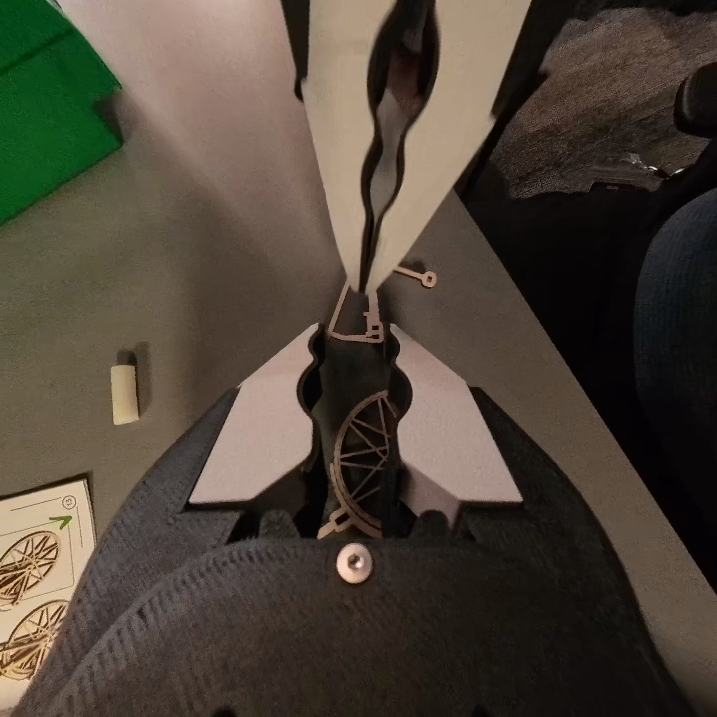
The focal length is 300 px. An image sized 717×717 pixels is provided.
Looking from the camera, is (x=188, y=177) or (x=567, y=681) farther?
(x=188, y=177)

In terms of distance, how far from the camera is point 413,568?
49 mm

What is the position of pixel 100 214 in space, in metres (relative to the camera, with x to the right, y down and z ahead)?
(-0.144, -0.080, 0.168)

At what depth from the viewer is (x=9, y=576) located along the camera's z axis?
0.453 ft

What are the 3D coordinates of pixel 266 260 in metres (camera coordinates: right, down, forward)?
(-0.050, -0.053, 0.164)

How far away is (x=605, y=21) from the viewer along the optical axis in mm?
1036

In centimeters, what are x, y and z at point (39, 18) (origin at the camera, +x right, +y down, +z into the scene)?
(-12.2, -13.0, 11.5)

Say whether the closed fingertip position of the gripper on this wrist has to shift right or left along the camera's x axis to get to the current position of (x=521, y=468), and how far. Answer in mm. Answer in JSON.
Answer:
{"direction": "right", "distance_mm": 38}

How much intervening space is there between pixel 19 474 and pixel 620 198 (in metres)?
0.494

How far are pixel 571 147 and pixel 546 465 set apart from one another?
1.293 meters

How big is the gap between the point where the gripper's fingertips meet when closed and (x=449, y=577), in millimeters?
116

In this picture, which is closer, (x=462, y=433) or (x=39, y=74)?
(x=462, y=433)

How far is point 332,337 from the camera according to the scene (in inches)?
6.13

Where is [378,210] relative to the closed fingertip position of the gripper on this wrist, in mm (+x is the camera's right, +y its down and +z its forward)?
(11, -67, 16)

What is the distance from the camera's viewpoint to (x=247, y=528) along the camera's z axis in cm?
6.1

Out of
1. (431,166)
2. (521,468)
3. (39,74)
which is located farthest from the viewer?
(39,74)

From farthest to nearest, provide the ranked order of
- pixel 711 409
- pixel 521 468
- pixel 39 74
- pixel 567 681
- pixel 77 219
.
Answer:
pixel 711 409, pixel 77 219, pixel 39 74, pixel 521 468, pixel 567 681

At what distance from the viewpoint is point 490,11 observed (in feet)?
0.263

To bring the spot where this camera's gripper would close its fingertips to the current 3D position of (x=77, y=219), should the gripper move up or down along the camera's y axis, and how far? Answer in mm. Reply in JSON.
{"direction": "up", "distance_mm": 62}

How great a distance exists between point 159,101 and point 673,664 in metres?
0.390

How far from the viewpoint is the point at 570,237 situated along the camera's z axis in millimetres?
281

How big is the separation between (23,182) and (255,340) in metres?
0.144

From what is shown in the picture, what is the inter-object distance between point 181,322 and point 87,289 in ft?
0.180

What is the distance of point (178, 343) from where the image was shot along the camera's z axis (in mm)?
157

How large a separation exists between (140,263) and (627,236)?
38.3 centimetres

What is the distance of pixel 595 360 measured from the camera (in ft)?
0.871

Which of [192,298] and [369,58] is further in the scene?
[192,298]
